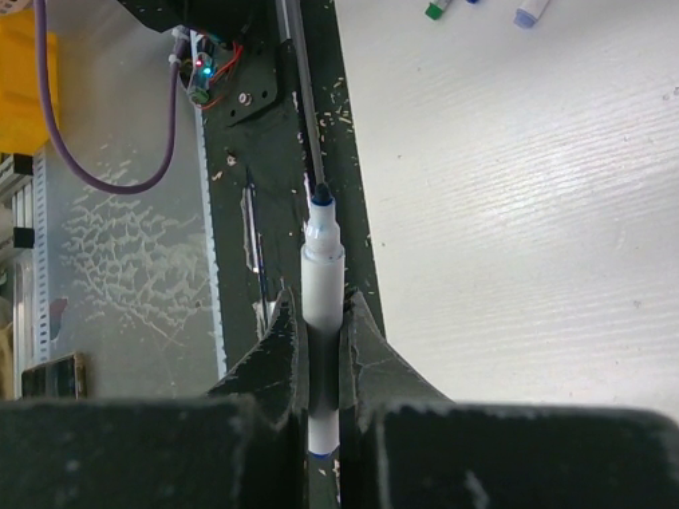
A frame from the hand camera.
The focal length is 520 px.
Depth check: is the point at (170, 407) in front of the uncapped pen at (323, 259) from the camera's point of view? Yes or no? yes
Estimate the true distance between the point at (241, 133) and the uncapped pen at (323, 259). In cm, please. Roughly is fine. 37 centimeters
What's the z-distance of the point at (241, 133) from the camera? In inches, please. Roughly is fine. 18 inches
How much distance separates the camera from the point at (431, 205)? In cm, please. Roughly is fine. 33 centimeters
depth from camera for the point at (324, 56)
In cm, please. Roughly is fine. 41 centimeters
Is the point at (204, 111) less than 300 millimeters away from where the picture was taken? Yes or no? no
